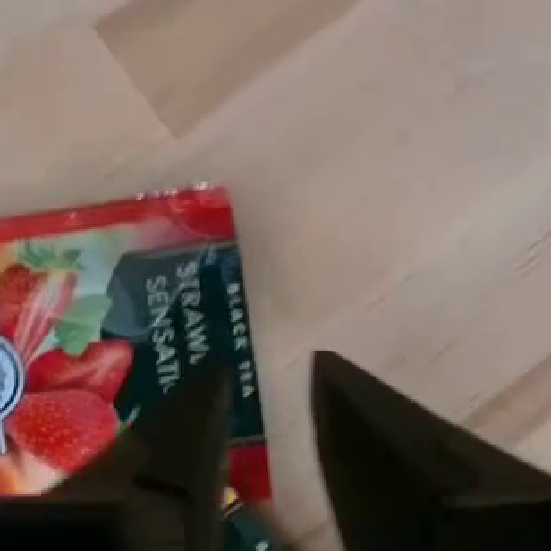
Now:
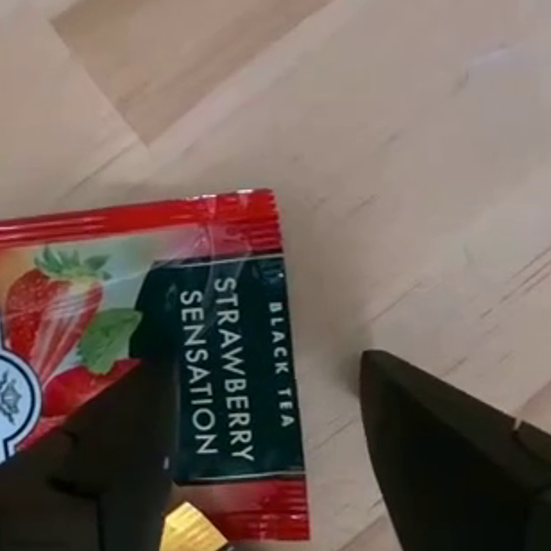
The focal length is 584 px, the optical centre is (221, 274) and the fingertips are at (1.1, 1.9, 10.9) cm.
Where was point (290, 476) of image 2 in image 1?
[252, 442]
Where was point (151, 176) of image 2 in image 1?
[176, 166]
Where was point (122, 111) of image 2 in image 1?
[156, 108]
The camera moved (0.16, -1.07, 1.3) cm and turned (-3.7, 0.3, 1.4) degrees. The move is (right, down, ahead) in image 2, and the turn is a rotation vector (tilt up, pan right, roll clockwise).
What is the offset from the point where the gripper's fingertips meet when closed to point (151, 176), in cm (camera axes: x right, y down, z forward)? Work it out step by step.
In image 1: (176, 166)
Lens distortion: small
With the camera's turn undone = (176, 166) rotated by (3.7, -0.3, -1.4) degrees = (169, 128)
Disparity in y = 128 − 176 = -48 px
Pixels from centre = 128 − 274 = -146 px
Depth = (focal length × move down − pixels from centre × move ahead) ÷ disparity = (584 × (-1.07) − (-146) × 1.3) ÷ (-48) = (-624.88 − (-189.8)) ÷ (-48) = -435.08 ÷ (-48) = 9.1 cm
Right of the camera = (x − centre x) × depth ÷ focal length = (151 − 221) × 9.1 ÷ 584 = -1.1 cm
Down from the camera = (y − centre y) × depth ÷ focal length = (176 − 274) × 9.1 ÷ 584 = -1.5 cm
From the fingertips = (right, down, depth) − fingertips = (-1.1, -1.5, 9.1) − (1.1, 1.9, 10.9) = (-2.2, -3.4, -1.8) cm
Between the fingers? no
